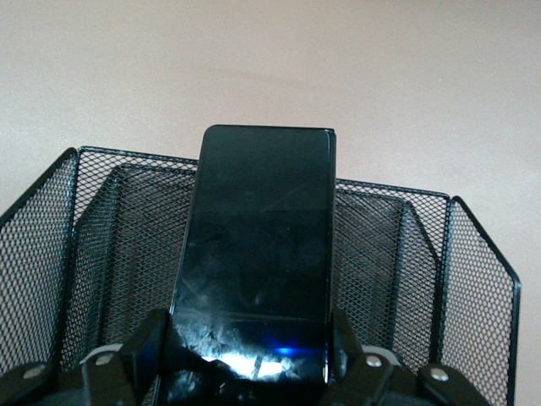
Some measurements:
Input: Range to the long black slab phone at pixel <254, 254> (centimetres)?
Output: 14.6 cm.
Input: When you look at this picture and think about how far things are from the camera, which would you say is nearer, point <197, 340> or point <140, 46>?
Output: Point <197, 340>.
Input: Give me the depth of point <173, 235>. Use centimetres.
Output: 26.0 cm.
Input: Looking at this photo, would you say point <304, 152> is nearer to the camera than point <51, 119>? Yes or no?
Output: Yes.
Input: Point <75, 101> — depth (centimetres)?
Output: 25.6 cm.
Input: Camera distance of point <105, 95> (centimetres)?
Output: 25.9 cm.
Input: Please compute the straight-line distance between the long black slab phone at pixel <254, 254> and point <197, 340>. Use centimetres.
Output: 4.3 cm.
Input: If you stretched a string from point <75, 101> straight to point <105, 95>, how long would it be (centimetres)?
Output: 2.3 cm.
